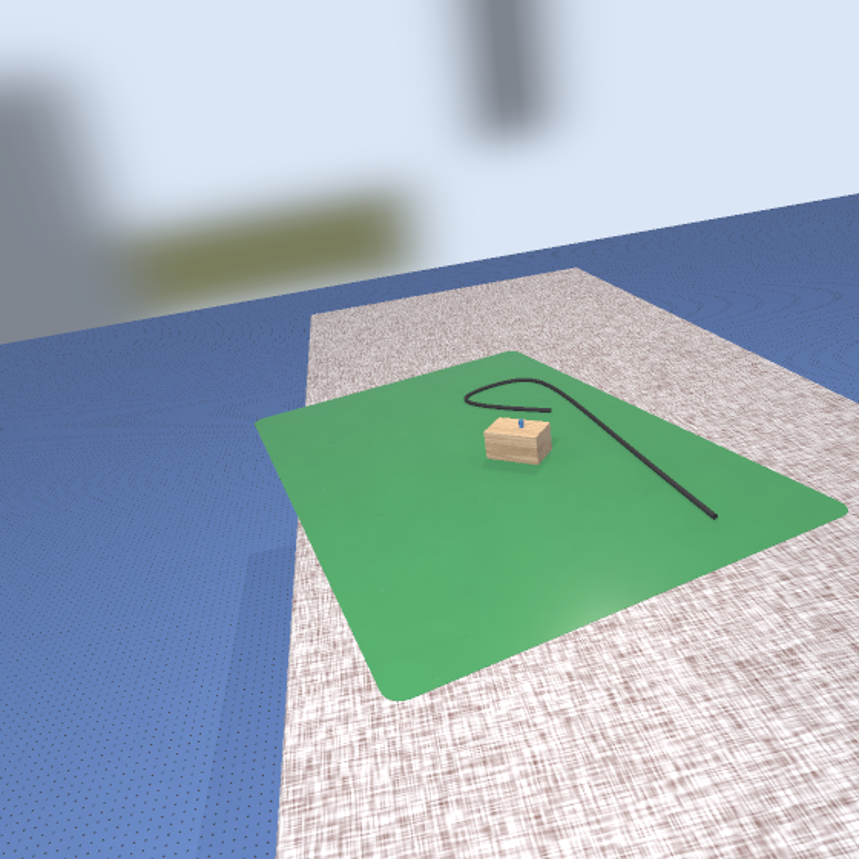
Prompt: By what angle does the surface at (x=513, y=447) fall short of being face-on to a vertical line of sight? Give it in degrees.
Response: 90

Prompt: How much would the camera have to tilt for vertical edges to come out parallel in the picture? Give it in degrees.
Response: 24

